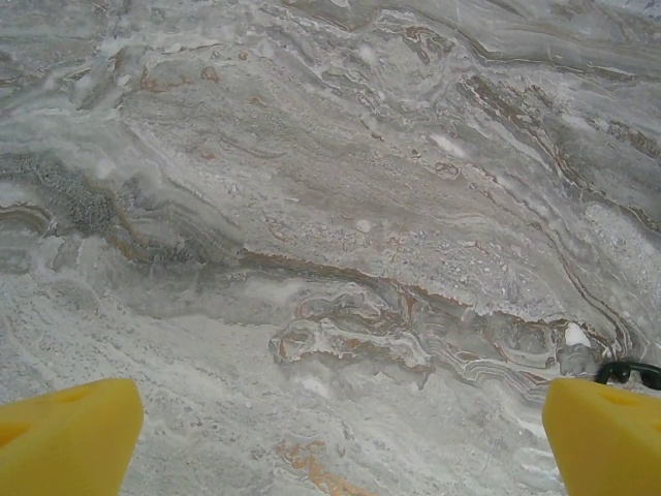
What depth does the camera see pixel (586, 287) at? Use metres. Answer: approx. 0.321 metres
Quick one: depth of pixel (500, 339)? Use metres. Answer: approx. 0.285 metres
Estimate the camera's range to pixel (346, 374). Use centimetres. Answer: approx. 25.1 centimetres
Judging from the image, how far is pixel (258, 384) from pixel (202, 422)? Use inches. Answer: approx. 1.4 inches
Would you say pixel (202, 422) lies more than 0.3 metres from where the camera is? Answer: no
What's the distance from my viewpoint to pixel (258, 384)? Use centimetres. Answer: approx. 23.6 centimetres
